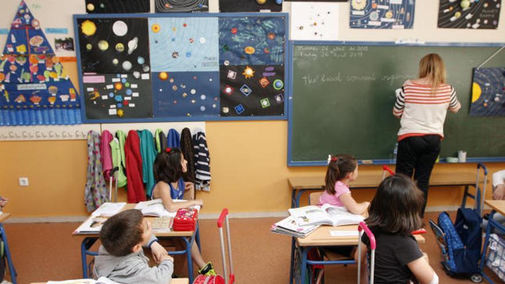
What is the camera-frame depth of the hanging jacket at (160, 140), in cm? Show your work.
Edges: (158, 128), (161, 150)
Physical size across the view ≈ 24.3 cm
Apparent size = √((161 − 158)² + (150 − 128)²) = 22 px
Focal length ≈ 350 px
Distance from the camera = focal length × physical size ÷ apparent size = 350 × 24.3 ÷ 22 = 386.6 cm
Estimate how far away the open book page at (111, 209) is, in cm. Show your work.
Edges: (91, 215), (126, 203)
Physical size across the view ≈ 28.2 cm
Apparent size = √((126 − 91)² + (215 − 203)²) = 37 px
Distance from the camera = focal length × physical size ÷ apparent size = 350 × 28.2 ÷ 37 = 266.8 cm
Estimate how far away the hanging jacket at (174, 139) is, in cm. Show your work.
Edges: (173, 128), (173, 147)
Physical size across the view ≈ 20.5 cm
Apparent size = 147 − 128 = 19 px
Distance from the camera = focal length × physical size ÷ apparent size = 350 × 20.5 ÷ 19 = 377.6 cm
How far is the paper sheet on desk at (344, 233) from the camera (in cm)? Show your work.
Edges: (329, 233), (358, 233)
Physical size across the view ≈ 17.5 cm
Apparent size = 358 − 329 = 29 px
Distance from the camera = focal length × physical size ÷ apparent size = 350 × 17.5 ÷ 29 = 211.2 cm
